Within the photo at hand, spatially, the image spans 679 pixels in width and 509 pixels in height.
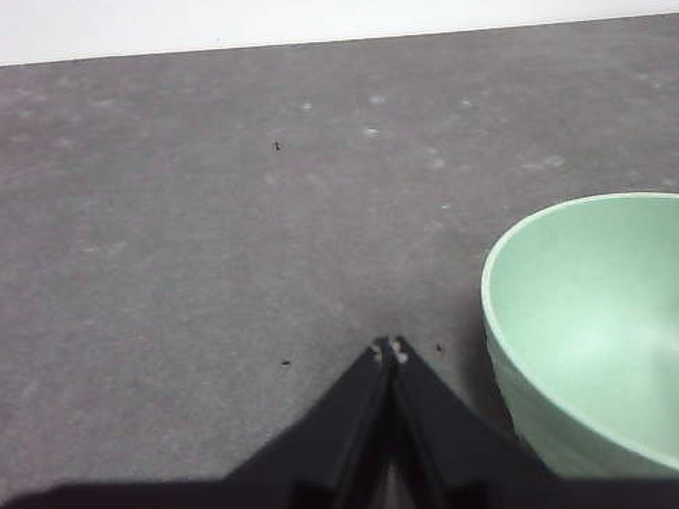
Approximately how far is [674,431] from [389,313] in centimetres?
14.2

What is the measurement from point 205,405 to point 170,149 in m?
0.287

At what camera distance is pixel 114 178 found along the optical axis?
48.4cm

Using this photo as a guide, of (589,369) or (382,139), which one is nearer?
(589,369)

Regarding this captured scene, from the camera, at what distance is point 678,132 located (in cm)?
48.6

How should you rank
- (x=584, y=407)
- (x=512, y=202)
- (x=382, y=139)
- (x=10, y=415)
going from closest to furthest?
(x=584, y=407)
(x=10, y=415)
(x=512, y=202)
(x=382, y=139)

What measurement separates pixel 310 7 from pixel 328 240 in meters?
0.447

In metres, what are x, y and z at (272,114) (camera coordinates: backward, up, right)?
(-0.570, 0.125, -0.059)

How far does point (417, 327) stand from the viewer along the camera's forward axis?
0.321 meters

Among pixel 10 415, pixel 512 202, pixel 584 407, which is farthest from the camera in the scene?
pixel 512 202

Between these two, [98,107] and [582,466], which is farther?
[98,107]

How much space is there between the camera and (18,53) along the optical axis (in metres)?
0.744

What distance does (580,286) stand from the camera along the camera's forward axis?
27.6cm

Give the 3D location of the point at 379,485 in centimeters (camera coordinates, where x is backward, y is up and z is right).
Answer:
(-11.6, -4.1, 0.7)

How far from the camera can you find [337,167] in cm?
47.6

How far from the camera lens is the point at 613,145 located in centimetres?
47.5

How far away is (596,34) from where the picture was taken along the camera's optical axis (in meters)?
0.716

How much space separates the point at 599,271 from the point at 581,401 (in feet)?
0.190

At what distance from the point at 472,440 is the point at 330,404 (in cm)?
2.4

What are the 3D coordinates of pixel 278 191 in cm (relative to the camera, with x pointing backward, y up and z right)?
(-45.0, 4.4, -4.3)

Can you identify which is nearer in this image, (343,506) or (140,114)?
(343,506)

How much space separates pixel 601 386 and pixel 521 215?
0.513 ft

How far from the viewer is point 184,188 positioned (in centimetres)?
46.3
